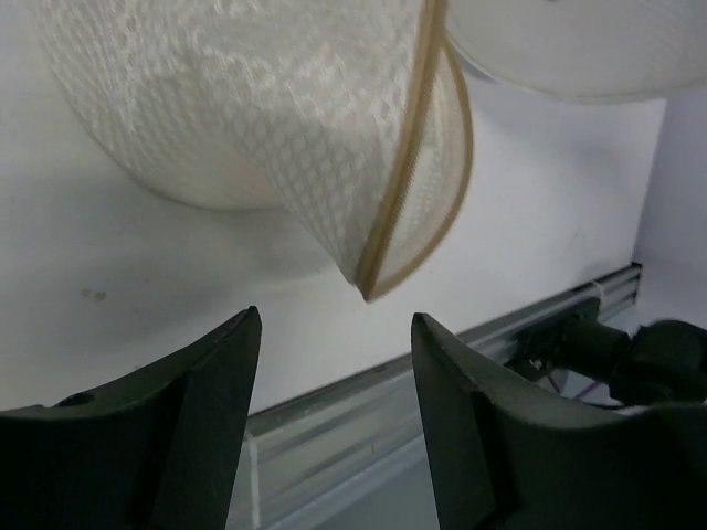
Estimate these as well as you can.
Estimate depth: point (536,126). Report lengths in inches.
15 inches from the camera.
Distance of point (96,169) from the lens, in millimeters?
About 164 millimeters.
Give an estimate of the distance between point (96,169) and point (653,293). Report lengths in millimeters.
782 millimeters or so.
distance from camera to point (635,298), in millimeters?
It's about 705 millimeters away.
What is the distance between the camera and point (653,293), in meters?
Estimated at 0.68 meters.
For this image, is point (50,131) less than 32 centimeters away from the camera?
Yes.
